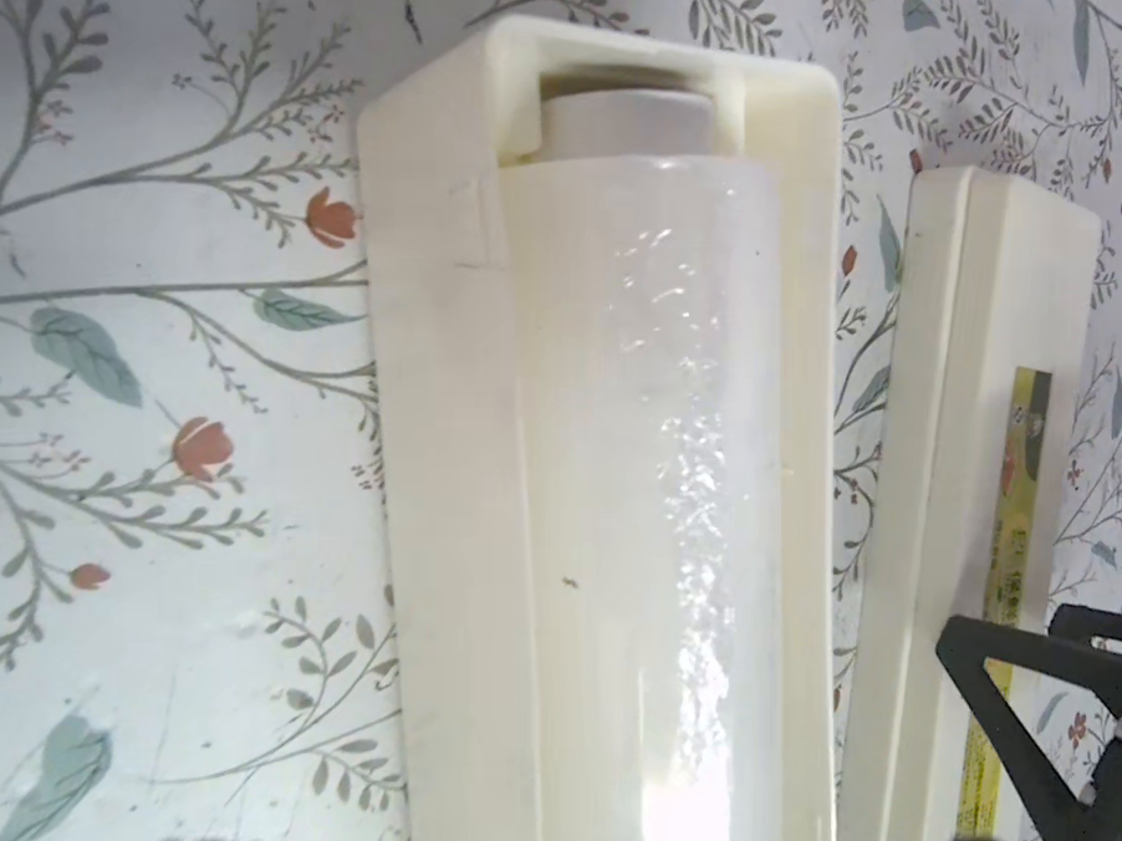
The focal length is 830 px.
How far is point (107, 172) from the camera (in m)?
0.158
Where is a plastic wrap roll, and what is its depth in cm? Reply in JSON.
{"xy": [644, 239], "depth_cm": 15.0}
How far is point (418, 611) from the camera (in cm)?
18.7
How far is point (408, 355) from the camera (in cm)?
17.7
